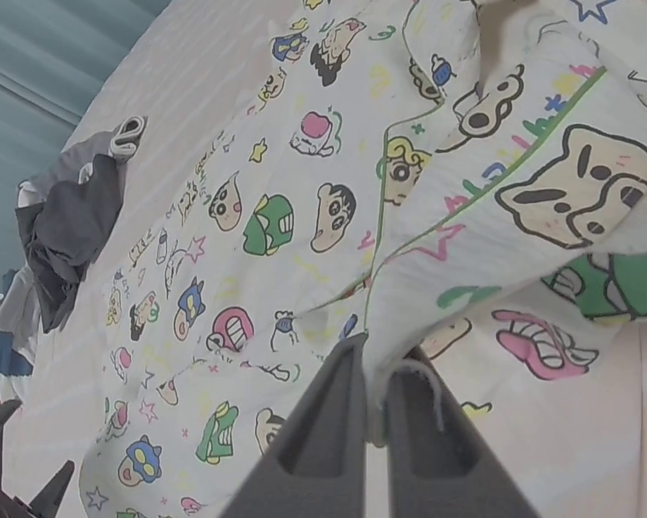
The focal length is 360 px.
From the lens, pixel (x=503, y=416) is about 15 cm away.
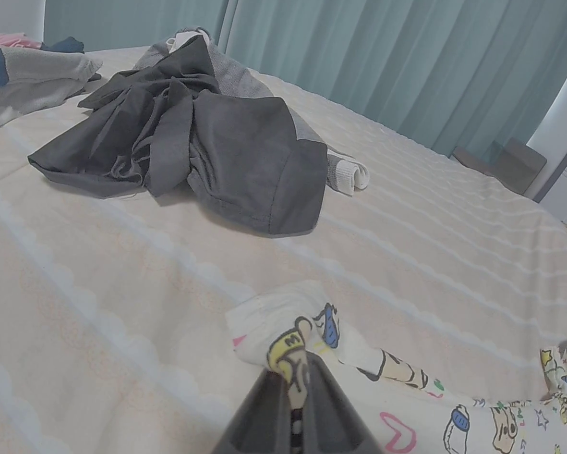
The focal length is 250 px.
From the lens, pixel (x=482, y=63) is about 87 cm away.
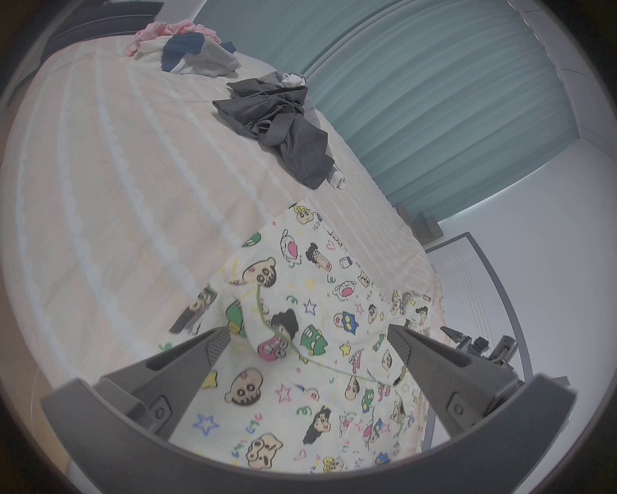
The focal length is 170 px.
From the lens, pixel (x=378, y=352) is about 31 cm away.
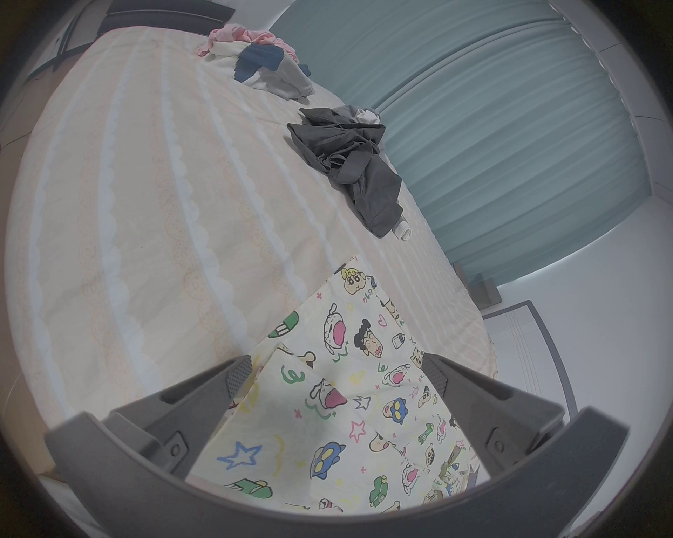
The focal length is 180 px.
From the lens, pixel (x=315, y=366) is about 17 cm away.
